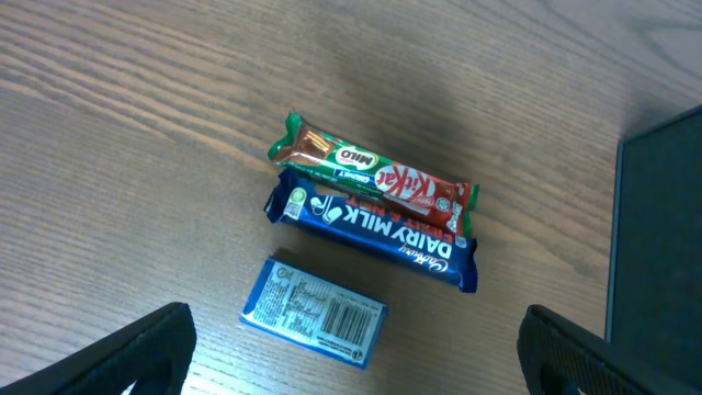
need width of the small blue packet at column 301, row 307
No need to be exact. 37 millimetres
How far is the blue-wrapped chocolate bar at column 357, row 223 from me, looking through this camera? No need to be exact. 222 millimetres
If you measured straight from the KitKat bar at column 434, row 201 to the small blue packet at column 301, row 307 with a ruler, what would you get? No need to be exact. 106 millimetres
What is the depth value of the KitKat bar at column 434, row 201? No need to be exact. 231 millimetres
